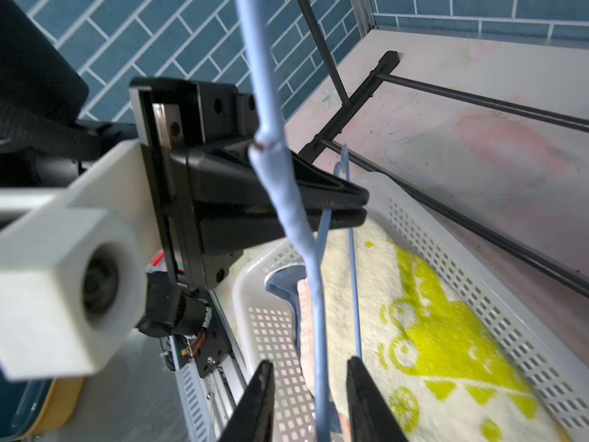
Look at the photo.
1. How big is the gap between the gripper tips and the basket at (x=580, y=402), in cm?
23.5 cm
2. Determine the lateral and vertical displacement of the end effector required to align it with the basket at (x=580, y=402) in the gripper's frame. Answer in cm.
right: 20.2 cm, down: 10.8 cm
